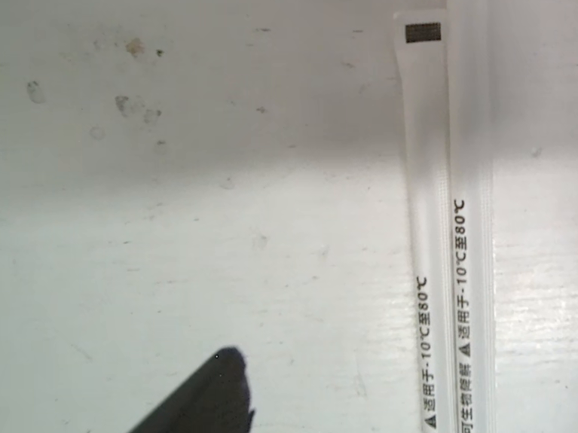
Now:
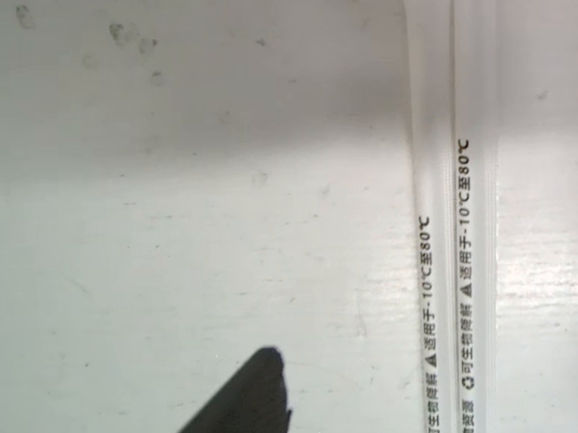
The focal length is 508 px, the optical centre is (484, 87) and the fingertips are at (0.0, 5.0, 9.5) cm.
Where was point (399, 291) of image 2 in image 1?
[398, 351]
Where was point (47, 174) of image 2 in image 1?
[53, 242]
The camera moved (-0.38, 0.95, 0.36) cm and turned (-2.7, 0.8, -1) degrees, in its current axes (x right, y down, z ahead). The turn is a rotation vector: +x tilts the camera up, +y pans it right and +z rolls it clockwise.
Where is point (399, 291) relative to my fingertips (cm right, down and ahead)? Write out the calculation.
Match in image 1: (398, 351)
Lens distortion: small, but non-square pixels can throw off triangulation
Estimated depth ~ 15.4 cm
Right of the camera ~ -2.6 cm
Down from the camera ~ 5.8 cm
Offset = (right, down, depth) - fingertips = (-2.6, 5.8, 15.4) - (0.0, 5.0, 9.5) = (-2.6, 0.8, 5.9) cm
Between the fingers? no
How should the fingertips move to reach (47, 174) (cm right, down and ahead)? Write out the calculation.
Match in image 1: (53, 242)
Lens distortion: small, but non-square pixels can throw off triangulation
Estimated depth ~ 13.5 cm
Right of the camera = (x - centre x) * depth / focal length = (47 - 484) * 13.5 / 508 = -11.6 cm
Down from the camera = (y - centre y) * depth / focal length = (174 - 87) * 13.5 / 508 = 2.3 cm
Offset = (right, down, depth) - fingertips = (-11.6, 2.3, 13.5) - (0.0, 5.0, 9.5) = (-11.6, -2.7, 4.0) cm
Between the fingers? no
